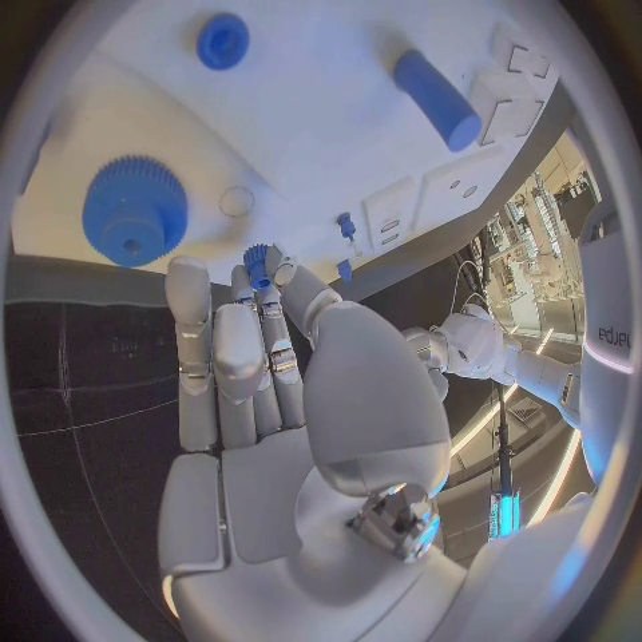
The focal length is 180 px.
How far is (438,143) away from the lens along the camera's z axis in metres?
0.098

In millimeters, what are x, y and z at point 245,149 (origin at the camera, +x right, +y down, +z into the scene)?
(-36, -73, 75)

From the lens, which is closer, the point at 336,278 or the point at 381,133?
the point at 381,133

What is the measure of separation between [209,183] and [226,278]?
117 mm

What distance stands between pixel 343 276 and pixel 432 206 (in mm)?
153

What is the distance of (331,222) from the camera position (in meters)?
0.170

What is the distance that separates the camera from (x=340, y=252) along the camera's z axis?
0.244 metres

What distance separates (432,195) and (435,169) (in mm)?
33

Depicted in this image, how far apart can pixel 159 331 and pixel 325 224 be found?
0.774m

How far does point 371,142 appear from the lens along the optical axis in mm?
94

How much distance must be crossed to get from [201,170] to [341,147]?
84 mm

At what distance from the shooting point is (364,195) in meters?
0.147

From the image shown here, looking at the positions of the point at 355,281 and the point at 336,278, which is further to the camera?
the point at 355,281

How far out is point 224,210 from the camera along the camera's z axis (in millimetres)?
107

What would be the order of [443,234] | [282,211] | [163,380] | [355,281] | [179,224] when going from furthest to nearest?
[163,380]
[355,281]
[443,234]
[282,211]
[179,224]

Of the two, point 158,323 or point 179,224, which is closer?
point 179,224

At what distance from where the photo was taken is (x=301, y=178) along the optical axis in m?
0.109

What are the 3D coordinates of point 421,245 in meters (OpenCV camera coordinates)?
(0.233, -0.131, 0.339)

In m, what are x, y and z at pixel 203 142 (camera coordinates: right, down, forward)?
(-0.053, -0.069, 0.061)

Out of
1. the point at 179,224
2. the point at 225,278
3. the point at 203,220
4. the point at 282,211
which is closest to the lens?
the point at 179,224

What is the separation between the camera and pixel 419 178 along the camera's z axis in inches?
5.43

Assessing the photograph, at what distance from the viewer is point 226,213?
0.110 metres
